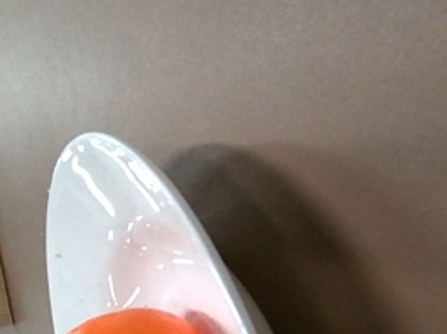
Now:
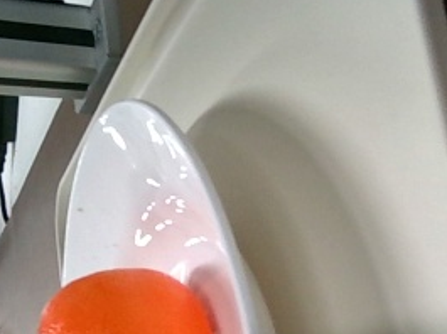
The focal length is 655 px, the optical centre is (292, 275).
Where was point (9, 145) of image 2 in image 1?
out of view
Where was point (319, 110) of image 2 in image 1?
out of view
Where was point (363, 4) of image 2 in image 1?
out of view
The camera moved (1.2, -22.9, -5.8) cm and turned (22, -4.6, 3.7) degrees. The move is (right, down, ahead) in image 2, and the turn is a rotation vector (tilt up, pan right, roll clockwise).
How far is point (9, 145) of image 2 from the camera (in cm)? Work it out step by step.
Match in image 1: out of view, so can't triangulate
Estimated depth ≈ 75.4 cm
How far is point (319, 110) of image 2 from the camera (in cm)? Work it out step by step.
Match in image 1: out of view, so can't triangulate
Estimated depth ≈ 18.3 cm
